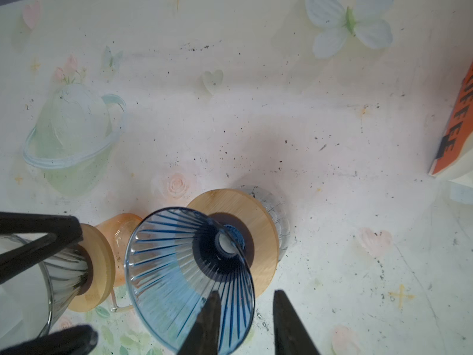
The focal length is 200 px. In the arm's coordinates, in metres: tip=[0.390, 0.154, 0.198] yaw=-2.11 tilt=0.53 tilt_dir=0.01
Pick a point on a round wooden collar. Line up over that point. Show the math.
Round wooden collar: at (231, 206)
Going straight down, the gripper lands at: (271, 249)
Gap right in the picture ≈ -0.035 m
Gap up in the picture ≈ 0.033 m
Picture right, in the arm's axes = (cos(yaw), sin(yaw)) = (cos(-2.11), sin(-2.11)) = (-0.513, -0.858)
Picture up, in the arm's axes = (-sin(yaw), cos(yaw)) = (0.858, -0.513)
Move = gap right × picture right + gap up × picture up = -0.035 × (-0.513, -0.858) + 0.033 × (0.858, -0.513) = (0.046, 0.013) m
Target = tip + move = (0.390, 0.154) + (0.046, 0.013) = (0.436, 0.167) m
Distance to move = √(0.046² + 0.013²) = 0.048 m
Lined up before the move (within 0.02 m)? 0.048 ≥ 0.02, so no
